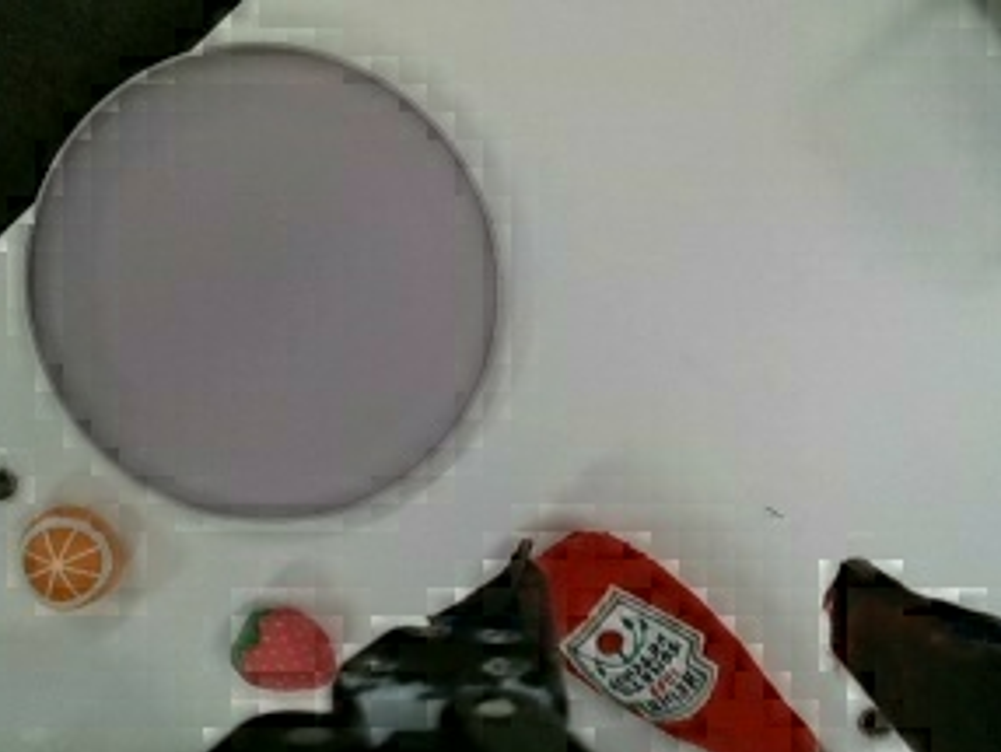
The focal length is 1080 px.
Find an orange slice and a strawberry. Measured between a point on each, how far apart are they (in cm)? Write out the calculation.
Orange slice: pixel (68, 557), depth ≈ 57.0 cm
Strawberry: pixel (281, 645), depth ≈ 57.5 cm
Gap in the image plane ≈ 12.1 cm
Depth gap = 57.5 - 57.0 = 0.5 cm
Total distance = sqrt(gap in the image plane^2 + depth gap^2) = sqrt(12.1^2 + 0.5^2) = 12.1 cm
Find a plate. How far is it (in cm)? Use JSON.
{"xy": [260, 278], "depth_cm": 53.8}
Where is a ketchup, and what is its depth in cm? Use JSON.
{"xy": [680, 683], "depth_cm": 56.5}
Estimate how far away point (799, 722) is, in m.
0.574
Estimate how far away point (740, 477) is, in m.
0.593
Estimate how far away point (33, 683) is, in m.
0.575
